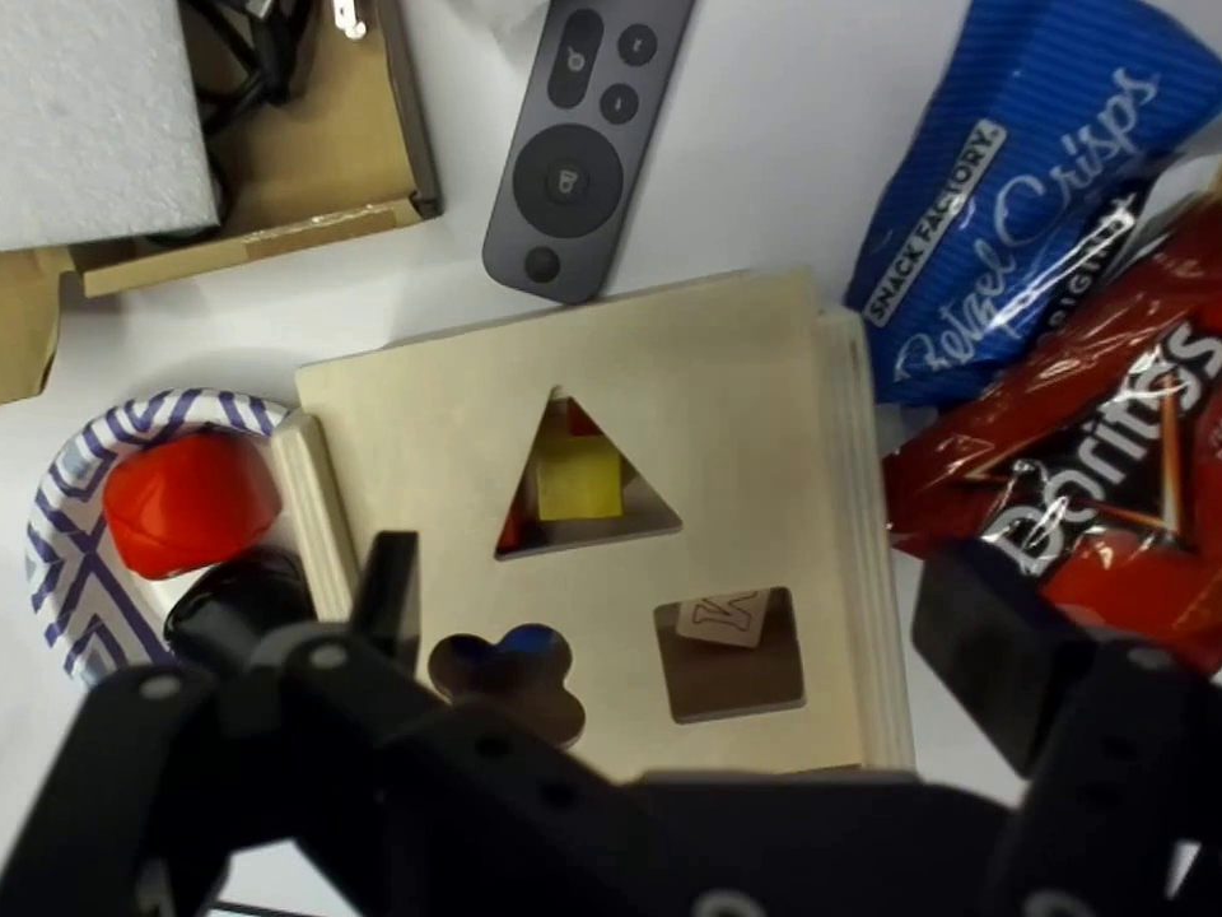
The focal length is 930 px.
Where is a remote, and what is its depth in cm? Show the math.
Location: (606, 55)
Opposite edges: (519, 119), (644, 156)
Size in pixels = √((644 - 519)² + (156 - 119)²) = 130 px
Real size ≈ 4.6 cm
Depth = focal length × real size / size in pixels = 930 × 4.6 / 130 = 32.9 cm
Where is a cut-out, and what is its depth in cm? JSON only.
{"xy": [583, 501], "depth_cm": 32.9}
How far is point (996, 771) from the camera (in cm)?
38.7
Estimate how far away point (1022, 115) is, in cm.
24.1
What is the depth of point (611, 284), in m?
0.352
